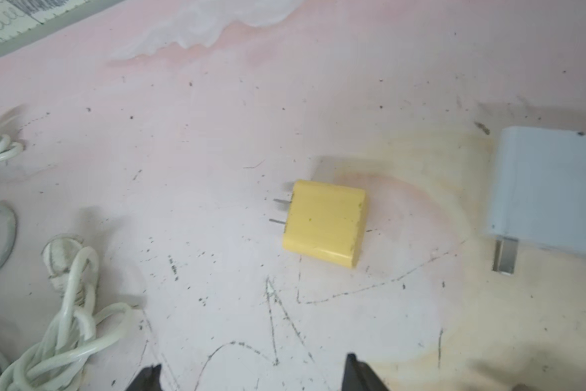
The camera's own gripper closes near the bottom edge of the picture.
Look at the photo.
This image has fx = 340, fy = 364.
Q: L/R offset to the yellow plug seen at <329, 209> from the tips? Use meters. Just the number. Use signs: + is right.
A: +0.044
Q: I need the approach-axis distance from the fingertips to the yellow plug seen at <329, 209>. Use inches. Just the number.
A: 4.1
